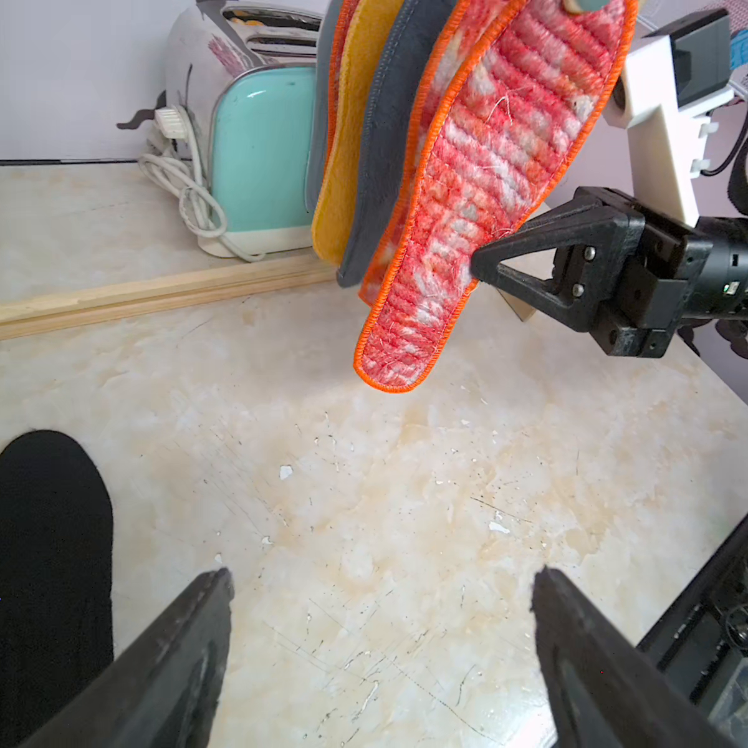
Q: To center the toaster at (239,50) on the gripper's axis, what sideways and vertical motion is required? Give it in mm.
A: left 124 millimeters, up 151 millimeters
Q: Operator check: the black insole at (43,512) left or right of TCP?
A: left
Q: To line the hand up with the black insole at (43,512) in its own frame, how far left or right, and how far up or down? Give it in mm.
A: left 230 millimeters, down 132 millimeters
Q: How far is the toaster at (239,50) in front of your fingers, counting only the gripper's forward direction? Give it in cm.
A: 40 centimeters
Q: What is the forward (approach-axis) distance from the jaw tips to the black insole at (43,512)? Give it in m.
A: 0.15 meters
